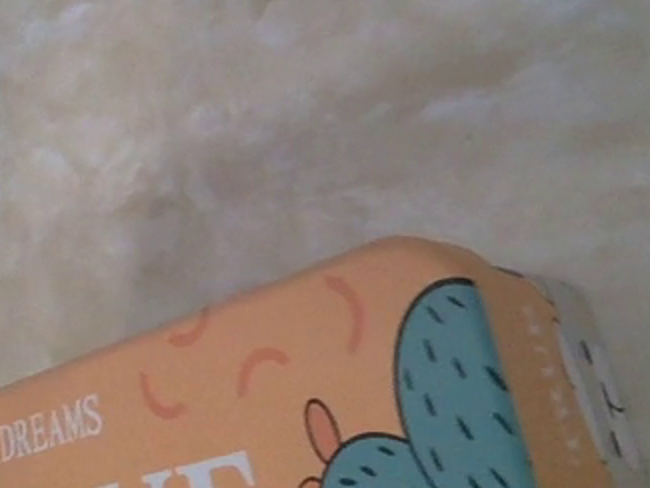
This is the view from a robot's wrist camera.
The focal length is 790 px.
Please tell me the depth of pixel (71, 397) as seen from the camera. Give it in centimetres. Roughly is fine. Just the number. -> 15
Give the depth of pixel (553, 447) relative to the camera. Give it in centimetres. Roughly is fine. Just the number. -> 11
Tell which is farther away: pixel (635, 309) or pixel (87, 177). -> pixel (87, 177)
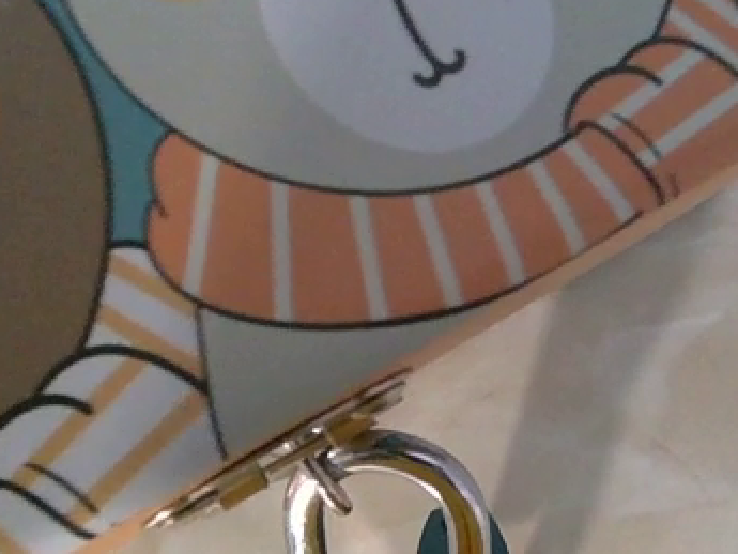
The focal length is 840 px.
Please tell me the depth of pixel (161, 341) as seen from the camera. Give it in centimetres. Roughly is fine. Just the number. -> 5
Give the depth of pixel (730, 375) relative to the camera. Give it in centimetres. Roughly is fine. Just the number. -> 13
Tell which is farther away: pixel (692, 426) or pixel (475, 1). -> pixel (692, 426)
